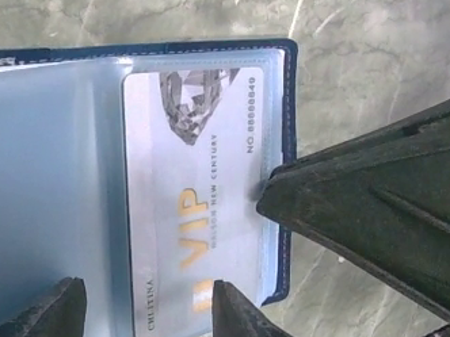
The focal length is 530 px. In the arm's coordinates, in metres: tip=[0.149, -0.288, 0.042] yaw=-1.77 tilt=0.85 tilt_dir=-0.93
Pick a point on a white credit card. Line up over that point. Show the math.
White credit card: pixel (194, 149)
Where the gripper would land: (134, 277)
Offset right in the picture ≈ 0.022 m
Offset up in the picture ≈ 0.038 m
Picture right, in the arm's axes = (cos(yaw), sin(yaw)) = (cos(-1.77), sin(-1.77)) = (-0.198, -0.980)
Picture up, in the arm's axes = (-sin(yaw), cos(yaw)) = (0.980, -0.198)
Move = offset right × picture right + offset up × picture up = 0.022 × (-0.198, -0.980) + 0.038 × (0.980, -0.198) = (0.033, -0.029) m
New position = tip + move = (0.149, -0.288) + (0.033, -0.029) = (0.182, -0.317) m
Length of the move = √(0.033² + (-0.029)²) = 0.044 m
Already lined up (within 0.02 m)? 0.044 ≥ 0.02, so no
